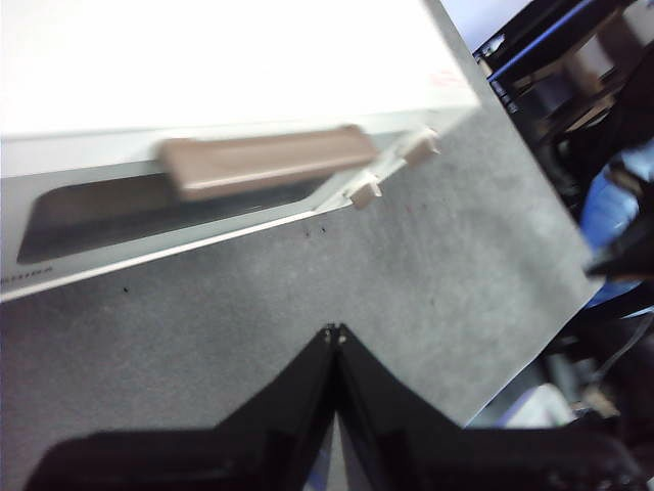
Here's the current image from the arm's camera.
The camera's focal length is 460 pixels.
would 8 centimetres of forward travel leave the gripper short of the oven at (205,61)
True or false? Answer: True
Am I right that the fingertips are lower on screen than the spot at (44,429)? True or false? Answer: False
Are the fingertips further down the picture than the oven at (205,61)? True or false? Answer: True
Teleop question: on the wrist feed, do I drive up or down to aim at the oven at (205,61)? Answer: Up
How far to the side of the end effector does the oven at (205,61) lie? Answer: Left by 6.0 centimetres
